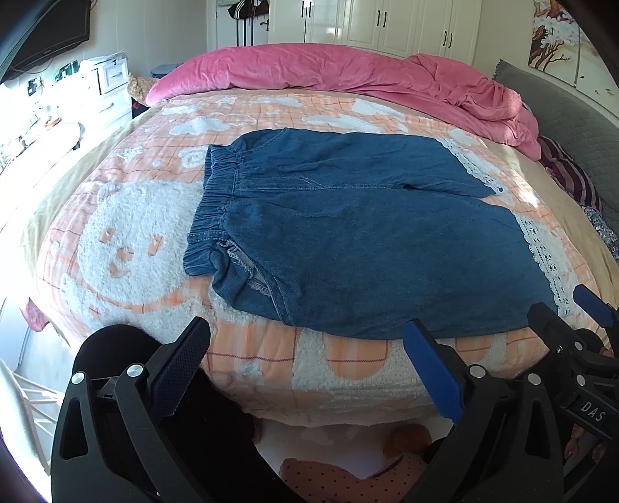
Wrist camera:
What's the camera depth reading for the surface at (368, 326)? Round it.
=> 17 centimeters.
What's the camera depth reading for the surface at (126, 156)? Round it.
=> 34 centimeters.
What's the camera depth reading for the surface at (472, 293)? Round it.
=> 19 centimeters.
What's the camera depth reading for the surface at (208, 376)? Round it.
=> 17 centimeters.
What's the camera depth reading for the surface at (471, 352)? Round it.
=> 17 centimeters.
